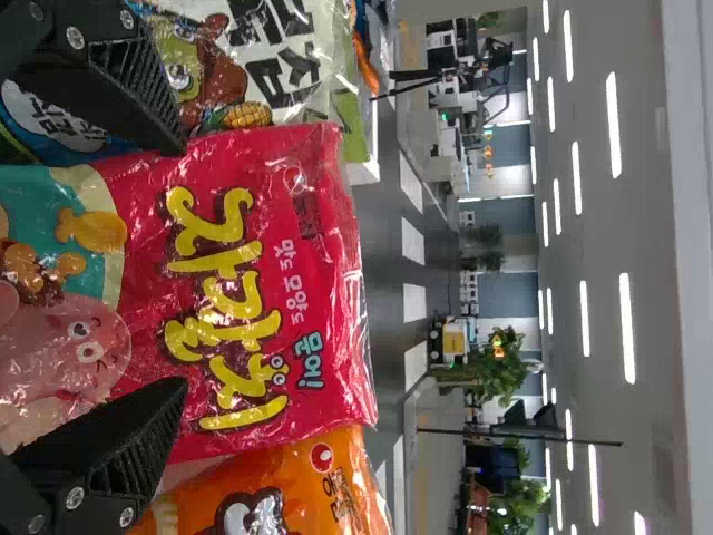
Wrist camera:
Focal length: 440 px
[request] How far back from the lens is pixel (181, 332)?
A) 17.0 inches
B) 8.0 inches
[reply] B
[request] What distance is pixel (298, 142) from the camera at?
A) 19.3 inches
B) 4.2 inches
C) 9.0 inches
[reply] C
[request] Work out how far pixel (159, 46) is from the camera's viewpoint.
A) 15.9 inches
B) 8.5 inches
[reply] B
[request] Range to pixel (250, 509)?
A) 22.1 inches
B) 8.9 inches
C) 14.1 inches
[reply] B
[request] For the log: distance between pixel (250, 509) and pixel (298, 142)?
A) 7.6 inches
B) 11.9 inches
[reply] A
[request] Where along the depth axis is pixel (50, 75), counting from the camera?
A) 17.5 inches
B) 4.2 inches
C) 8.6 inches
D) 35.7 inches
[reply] B
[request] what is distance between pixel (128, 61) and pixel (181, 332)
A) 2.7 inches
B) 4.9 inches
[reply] B
